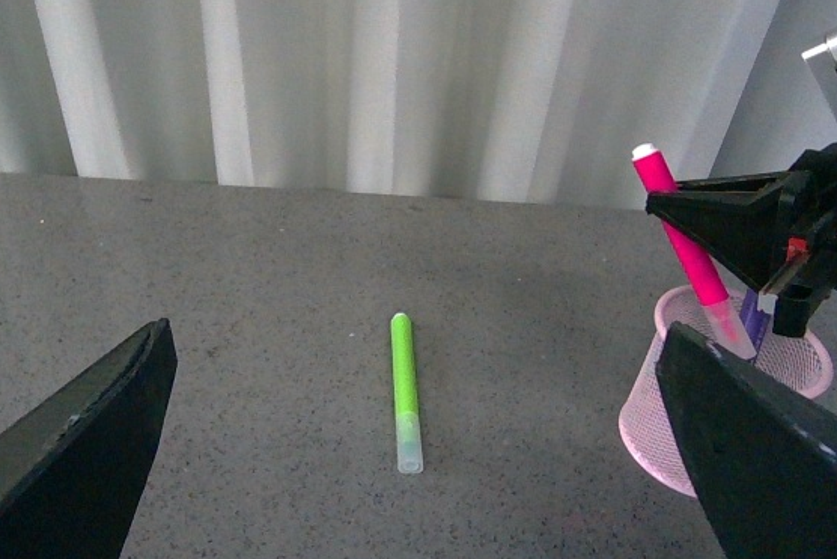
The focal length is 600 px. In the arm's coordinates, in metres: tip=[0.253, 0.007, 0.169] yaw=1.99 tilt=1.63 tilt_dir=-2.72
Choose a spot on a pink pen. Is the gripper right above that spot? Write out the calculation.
Pink pen: at (652, 169)
Spot straight below the gripper: below the picture
Gap right in the picture ≈ 0.144 m
Gap up in the picture ≈ 0.202 m
Picture right, in the arm's axes = (cos(yaw), sin(yaw)) = (cos(1.99), sin(1.99)) = (-0.407, 0.913)
Picture up, in the arm's axes = (-sin(yaw), cos(yaw)) = (-0.913, -0.407)
Move = gap right × picture right + gap up × picture up = 0.144 × (-0.407, 0.913) + 0.202 × (-0.913, -0.407) = (-0.243, 0.049) m
Goal = tip + move = (0.253, 0.007) + (-0.243, 0.049) = (0.010, 0.056) m
Length of the move = √((-0.243)² + 0.049²) = 0.248 m
Lined up (within 0.02 m)? 0.248 ≥ 0.02, so no
